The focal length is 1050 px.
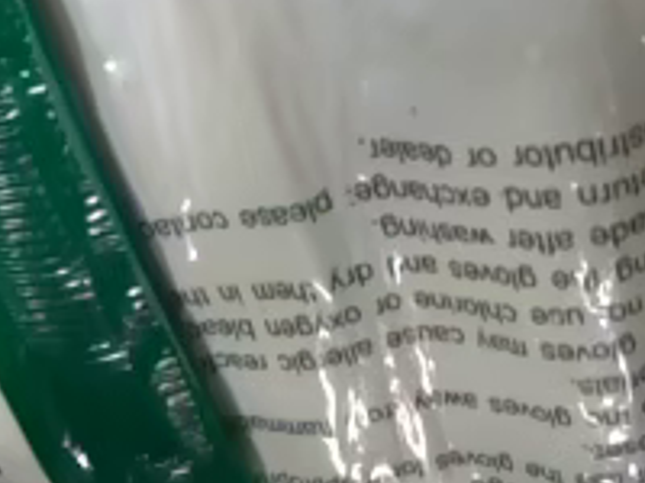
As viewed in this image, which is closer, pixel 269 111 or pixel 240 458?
pixel 269 111

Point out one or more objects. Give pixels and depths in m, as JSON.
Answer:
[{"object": "green packet", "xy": [378, 49], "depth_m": 0.077}]

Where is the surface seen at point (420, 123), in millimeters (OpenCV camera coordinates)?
(8, -9, 80)

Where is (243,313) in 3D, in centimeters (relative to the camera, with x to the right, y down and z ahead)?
(-0.7, 0.6, 9.4)

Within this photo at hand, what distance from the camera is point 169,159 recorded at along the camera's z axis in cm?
8.8

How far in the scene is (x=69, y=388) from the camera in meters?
0.10

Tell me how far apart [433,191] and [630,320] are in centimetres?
1.9

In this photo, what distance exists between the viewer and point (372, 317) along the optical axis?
0.09 m

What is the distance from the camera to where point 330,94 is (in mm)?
80

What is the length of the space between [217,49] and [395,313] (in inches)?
1.07

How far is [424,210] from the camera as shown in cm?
8.4

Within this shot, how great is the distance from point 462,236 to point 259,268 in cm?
1.8

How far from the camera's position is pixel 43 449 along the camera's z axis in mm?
106

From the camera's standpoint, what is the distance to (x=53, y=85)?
8.6 centimetres

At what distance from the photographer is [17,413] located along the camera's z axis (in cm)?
10.5
